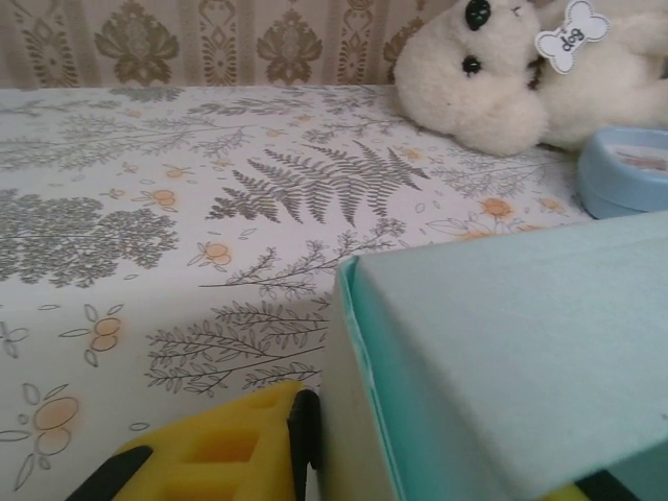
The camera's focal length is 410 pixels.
closer to camera: the point at <351, 71> or the point at <52, 317>? Reply in plain English.
Answer: Looks like the point at <52, 317>.
How far apart, point to point, are the point at <351, 71> and the point at <394, 148>? Roughly is fine. Reply in plain English.
Answer: My estimate is 18 centimetres.
Which is nearer in depth, the point at <436, 157> or the point at <364, 289>? Reply in plain English.
Answer: The point at <364, 289>, it seems.
Who's closer to the camera, the point at <394, 148> or the point at <622, 192>? Reply in plain English.
Answer: Should be the point at <622, 192>.
